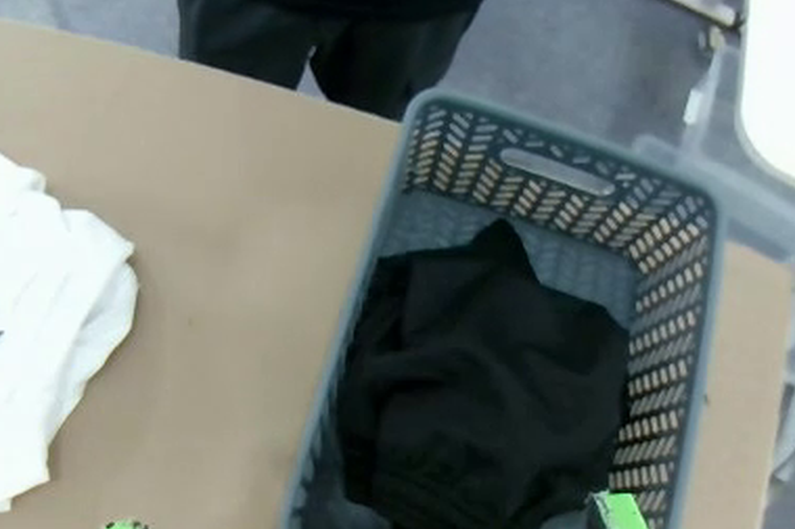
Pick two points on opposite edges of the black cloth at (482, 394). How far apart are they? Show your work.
True span ≈ 16.3 cm
Endpoints: (345, 363), (618, 425)
Apparent span = √((618 - 345)² + (425 - 363)²) = 280 px
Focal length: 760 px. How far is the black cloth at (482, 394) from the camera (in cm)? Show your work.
Distance from the camera = focal length × true span / apparent span = 760 × 16.3 / 280 = 44.2 cm
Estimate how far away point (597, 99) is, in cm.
166.5
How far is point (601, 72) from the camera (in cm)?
168.6
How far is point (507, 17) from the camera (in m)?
1.695
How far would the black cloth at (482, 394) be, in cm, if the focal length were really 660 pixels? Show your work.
Distance from the camera = focal length × true span / apparent span = 660 × 16.3 / 280 = 38.4 cm
